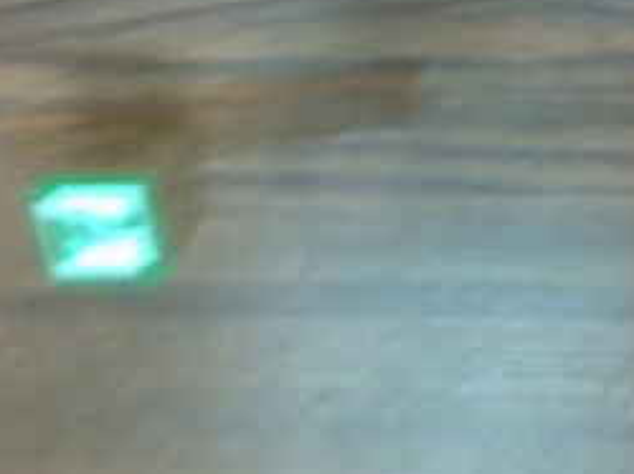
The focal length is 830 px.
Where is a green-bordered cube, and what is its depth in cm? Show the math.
Pixel: (95, 211)
Edges: (36, 229), (161, 229)
Apparent span = 161 - 36 = 125 px
Real span ≈ 3.1 cm
Distance from the camera = focal length * real span / apparent span = 830 * 3.1 / 125 = 20.6 cm
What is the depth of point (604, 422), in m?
0.247
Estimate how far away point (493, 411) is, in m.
0.251
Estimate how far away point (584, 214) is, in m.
0.212
